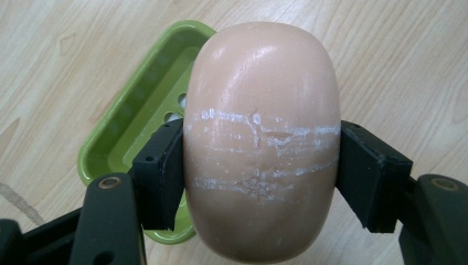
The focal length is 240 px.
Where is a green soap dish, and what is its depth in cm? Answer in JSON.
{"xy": [147, 105], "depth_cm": 17.3}
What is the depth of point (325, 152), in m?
0.072
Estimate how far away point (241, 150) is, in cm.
6.8
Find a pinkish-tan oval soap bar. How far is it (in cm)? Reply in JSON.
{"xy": [262, 120], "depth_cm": 6.7}
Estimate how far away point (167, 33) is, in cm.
15.4
